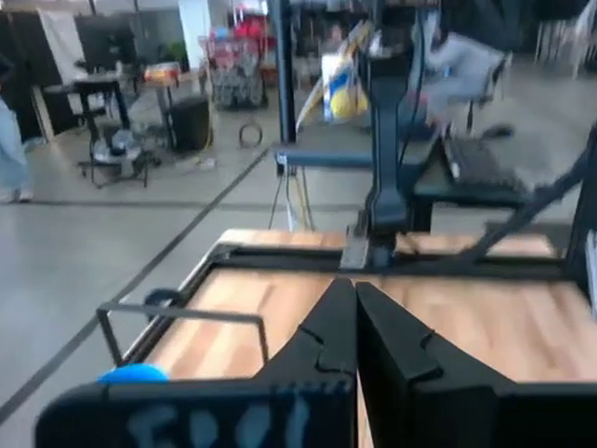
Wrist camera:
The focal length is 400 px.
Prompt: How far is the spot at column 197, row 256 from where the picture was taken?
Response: Maybe 2.68 m.

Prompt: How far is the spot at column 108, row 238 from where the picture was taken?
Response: Maybe 3.07 m.

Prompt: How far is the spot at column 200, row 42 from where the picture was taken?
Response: Maybe 5.02 m.

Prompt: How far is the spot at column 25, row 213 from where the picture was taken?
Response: Maybe 3.65 m.

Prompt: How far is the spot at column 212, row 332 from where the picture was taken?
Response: Maybe 0.70 m.

